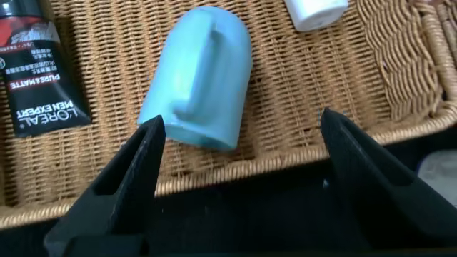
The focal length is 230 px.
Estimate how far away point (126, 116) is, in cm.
22.9
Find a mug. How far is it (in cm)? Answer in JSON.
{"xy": [196, 95], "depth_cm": 13.9}
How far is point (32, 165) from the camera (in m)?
0.224
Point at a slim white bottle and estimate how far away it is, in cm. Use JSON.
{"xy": [313, 13], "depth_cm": 20.8}
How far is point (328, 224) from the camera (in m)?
0.212
